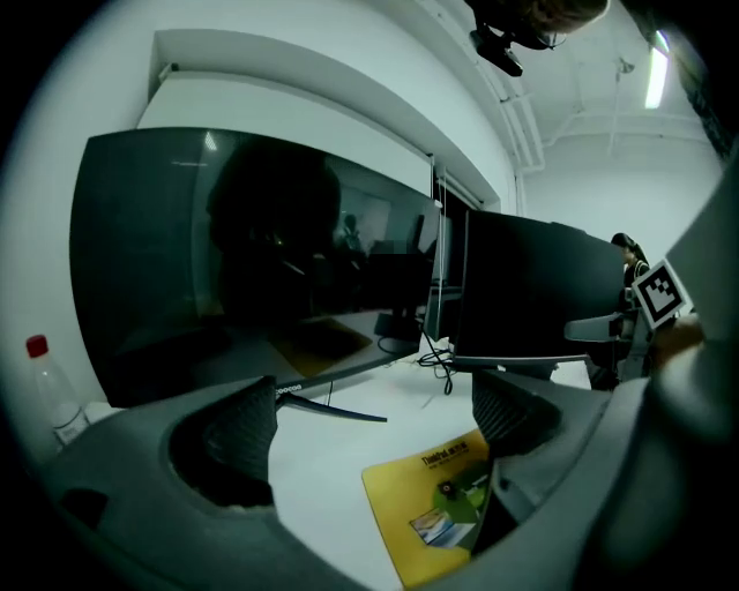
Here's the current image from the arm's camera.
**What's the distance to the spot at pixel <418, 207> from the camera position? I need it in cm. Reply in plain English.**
The depth of the spot at pixel <418, 207> is 31.1 centimetres.

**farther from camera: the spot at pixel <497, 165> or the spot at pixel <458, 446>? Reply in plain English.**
Of the pair the spot at pixel <497, 165> and the spot at pixel <458, 446>, the one farther out is the spot at pixel <497, 165>.

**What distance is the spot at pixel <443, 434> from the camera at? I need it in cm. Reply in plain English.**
The spot at pixel <443, 434> lies at roughly 26.1 centimetres from the camera.

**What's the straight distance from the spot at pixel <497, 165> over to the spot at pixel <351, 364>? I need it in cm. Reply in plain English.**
Going straight from the spot at pixel <497, 165> to the spot at pixel <351, 364> covers 203.8 centimetres.

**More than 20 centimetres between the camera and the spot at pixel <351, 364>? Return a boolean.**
true

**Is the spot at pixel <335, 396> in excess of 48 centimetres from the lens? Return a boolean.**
false

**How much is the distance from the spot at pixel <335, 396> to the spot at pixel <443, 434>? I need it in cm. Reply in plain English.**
The distance from the spot at pixel <335, 396> to the spot at pixel <443, 434> is 24.3 centimetres.

